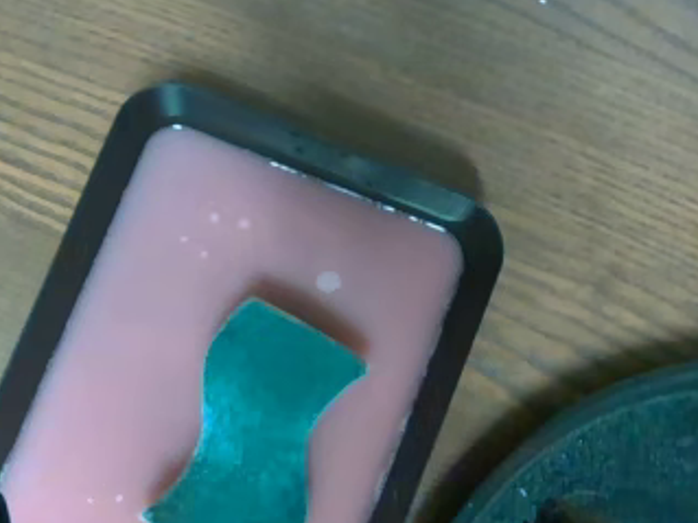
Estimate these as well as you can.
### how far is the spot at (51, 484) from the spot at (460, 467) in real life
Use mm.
It comes to 199 mm.

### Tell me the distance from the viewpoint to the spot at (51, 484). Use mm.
Around 322 mm.

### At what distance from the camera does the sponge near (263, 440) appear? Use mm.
That's 314 mm.

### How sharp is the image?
Somewhat soft and blurry.

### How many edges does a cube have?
A cube has twelve edges.

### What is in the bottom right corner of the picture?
It is part of a dark green object with a rounded edge.

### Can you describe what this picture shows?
A dark rectangular tray with a pink, wet-looking inside holds a flat teal piece with curved sides, on a wood-grain surface beside a dark green round object.

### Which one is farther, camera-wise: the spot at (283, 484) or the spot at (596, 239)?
Probably the spot at (596, 239).

